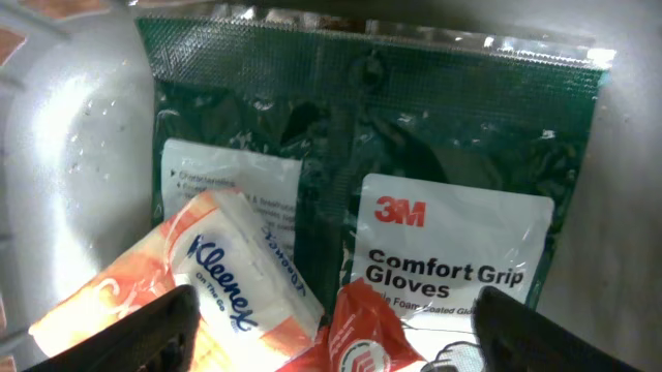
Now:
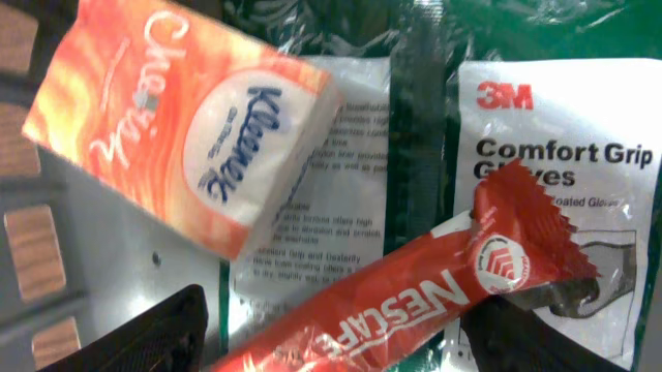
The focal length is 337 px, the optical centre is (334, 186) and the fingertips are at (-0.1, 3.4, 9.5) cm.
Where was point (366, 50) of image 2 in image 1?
[283, 152]
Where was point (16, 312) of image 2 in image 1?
out of view
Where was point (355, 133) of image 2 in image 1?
[267, 223]
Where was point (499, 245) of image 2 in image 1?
[361, 350]
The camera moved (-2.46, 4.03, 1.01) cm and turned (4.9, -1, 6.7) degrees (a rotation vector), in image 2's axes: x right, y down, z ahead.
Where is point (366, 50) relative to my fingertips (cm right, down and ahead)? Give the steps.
In image 1: (283, 152)
Lens distortion: small
Without the rotation = (283, 152) rotated by (-4.9, 1, -6.7) degrees = (287, 187)
Shift in y = 187 - 50 = 137 px
Pixels from centre = 187 - 186 = 1 px
Depth = (focal length * move down - pixels from centre * move ahead) / shift = (337 * 4.03 - 1 * 1.01) / 137 = (1358.11 - 1.01) / 137 = 1357.1 / 137 = 9.9 cm
Right of the camera = (x - centre x) * depth / focal length = (366 - 334) * 9.9 / 337 = 0.9 cm
Down from the camera = (y - centre y) * depth / focal length = (50 - 186) * 9.9 / 337 = -4.0 cm
Offset = (right, down, depth) - fingertips = (0.9, -4.0, 9.9) - (-0.1, 3.4, 9.5) = (1.0, -7.4, 0.4) cm
Between the fingers? no
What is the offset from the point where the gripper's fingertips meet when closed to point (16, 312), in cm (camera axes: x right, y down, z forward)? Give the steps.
In image 1: out of view, so can't triangulate
Depth by eye ≈ 8.9 cm
Right of the camera = (x - centre x) * depth / focal length = (16 - 334) * 8.9 / 337 = -8.4 cm
Down from the camera = (y - centre y) * depth / focal length = (312 - 186) * 8.9 / 337 = 3.3 cm
Offset = (right, down, depth) - fingertips = (-8.4, 3.3, 8.9) - (-0.1, 3.4, 9.5) = (-8.3, -0.1, -0.6) cm
Between the fingers? no
